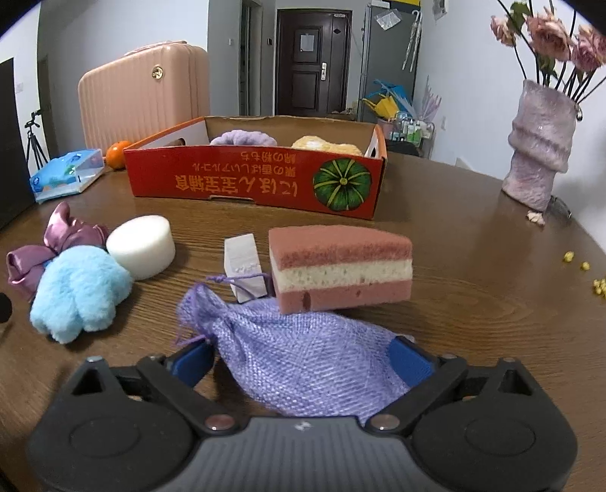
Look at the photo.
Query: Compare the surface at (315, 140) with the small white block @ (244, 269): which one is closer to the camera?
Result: the small white block @ (244, 269)
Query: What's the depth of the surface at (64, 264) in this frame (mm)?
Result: 159 mm
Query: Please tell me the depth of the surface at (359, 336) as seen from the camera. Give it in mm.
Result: 124 mm
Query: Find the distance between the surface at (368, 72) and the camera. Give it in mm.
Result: 2235 mm
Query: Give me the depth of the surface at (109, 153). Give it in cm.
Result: 41.2 cm
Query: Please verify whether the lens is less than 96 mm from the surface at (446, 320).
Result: no
